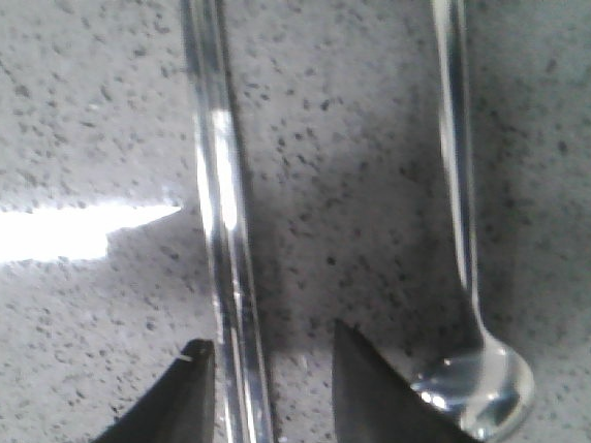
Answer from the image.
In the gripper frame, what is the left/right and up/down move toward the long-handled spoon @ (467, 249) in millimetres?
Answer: right by 52mm; up by 18mm
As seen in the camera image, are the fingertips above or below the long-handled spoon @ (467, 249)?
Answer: below
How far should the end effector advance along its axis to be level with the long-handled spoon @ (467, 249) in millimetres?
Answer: 33mm
